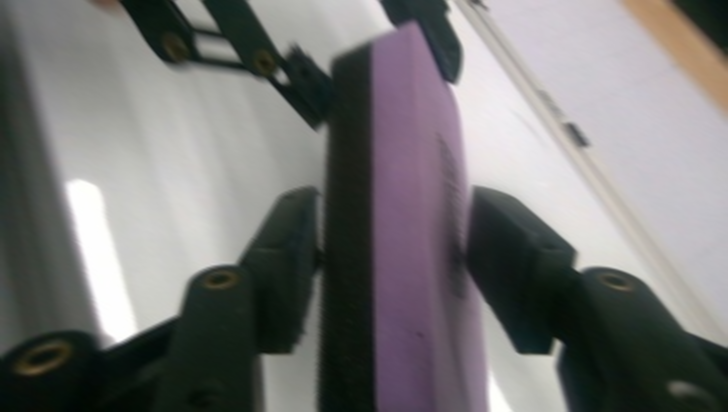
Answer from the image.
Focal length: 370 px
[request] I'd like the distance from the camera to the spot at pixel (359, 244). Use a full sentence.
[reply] The camera sees the spot at pixel (359, 244) at a depth of 8.3cm.
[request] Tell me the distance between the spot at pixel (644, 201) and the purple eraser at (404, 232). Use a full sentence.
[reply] distance from the spot at pixel (644, 201) to the purple eraser at (404, 232) is roughly 23.5cm
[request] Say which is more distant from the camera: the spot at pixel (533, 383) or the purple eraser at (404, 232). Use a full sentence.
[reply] For the spot at pixel (533, 383) versus the purple eraser at (404, 232), the deeper object is the spot at pixel (533, 383).
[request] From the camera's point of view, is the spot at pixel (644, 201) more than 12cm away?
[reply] yes
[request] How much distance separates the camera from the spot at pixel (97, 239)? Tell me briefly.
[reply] The spot at pixel (97, 239) is at a depth of 16.3cm.
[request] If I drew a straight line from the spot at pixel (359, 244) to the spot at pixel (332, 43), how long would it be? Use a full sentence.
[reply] As the crow flies, the spot at pixel (359, 244) to the spot at pixel (332, 43) is 18.7cm.
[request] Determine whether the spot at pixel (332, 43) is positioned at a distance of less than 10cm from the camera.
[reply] no
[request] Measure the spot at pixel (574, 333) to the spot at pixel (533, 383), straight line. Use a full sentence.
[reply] The real-world distance between the spot at pixel (574, 333) and the spot at pixel (533, 383) is approximately 12.9cm.
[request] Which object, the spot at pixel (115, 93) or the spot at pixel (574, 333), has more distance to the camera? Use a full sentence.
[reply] Comparing the spot at pixel (574, 333) and the spot at pixel (115, 93), the more distant object is the spot at pixel (115, 93).
